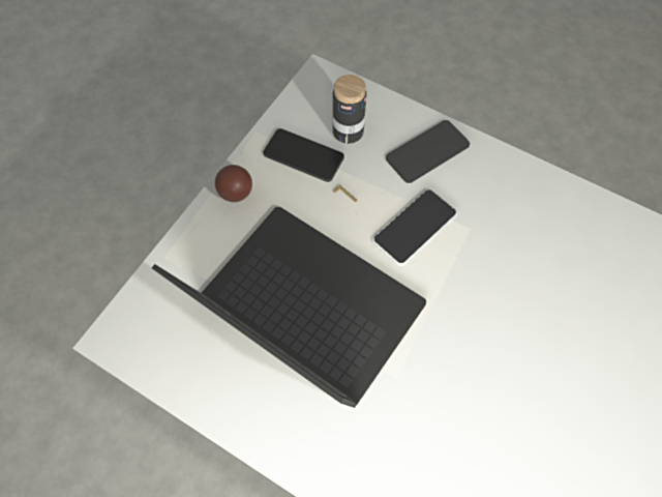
Question: Find the depth of the ball near column 233, row 183.
Answer: Roughly 106.4 cm.

Question: How much more depth does the point at column 433, row 136 have than the laptop near column 311, row 304?
Answer: Roughly 15.7 cm.

Question: Check: the phone near column 427, row 151 nearer than 90 cm to camera? Reply YES or NO.
Answer: NO.

Question: At what distance from the camera does the point at column 293, row 327 appear?
Answer: Roughly 99.9 cm.

Question: Depth reading at the point at column 289, row 344?
Answer: Roughly 98.7 cm.

Question: Check: the point at column 48, row 409 nearer than 80 cm to camera? Reply YES or NO.
Answer: NO.

